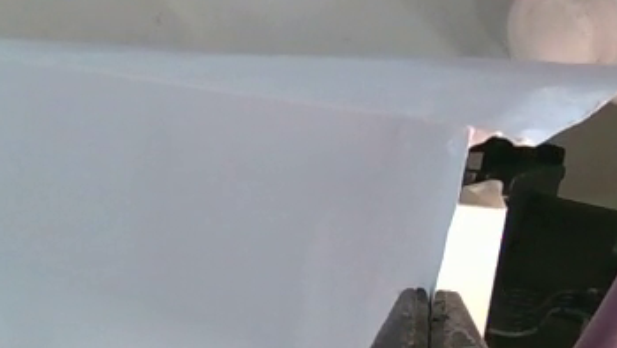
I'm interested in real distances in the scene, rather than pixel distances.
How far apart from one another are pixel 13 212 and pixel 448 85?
0.476ft

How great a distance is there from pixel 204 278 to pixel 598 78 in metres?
0.110

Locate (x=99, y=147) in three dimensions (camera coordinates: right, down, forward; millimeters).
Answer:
(-55, -7, 220)

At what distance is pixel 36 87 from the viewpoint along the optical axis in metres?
0.233

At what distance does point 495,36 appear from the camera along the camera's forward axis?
55.7cm

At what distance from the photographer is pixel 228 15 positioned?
497 mm

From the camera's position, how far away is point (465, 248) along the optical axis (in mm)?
162

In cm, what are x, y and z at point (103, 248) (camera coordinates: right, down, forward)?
(-5.6, 2.1, 22.5)

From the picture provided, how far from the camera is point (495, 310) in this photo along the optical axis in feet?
0.757

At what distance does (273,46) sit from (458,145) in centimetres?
36.2

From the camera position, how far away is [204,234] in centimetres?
20.0

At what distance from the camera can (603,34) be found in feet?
1.819

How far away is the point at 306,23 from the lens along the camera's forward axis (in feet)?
1.678

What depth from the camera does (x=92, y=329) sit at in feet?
0.763

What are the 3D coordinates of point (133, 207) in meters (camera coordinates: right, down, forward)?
(-0.046, 0.009, 0.215)
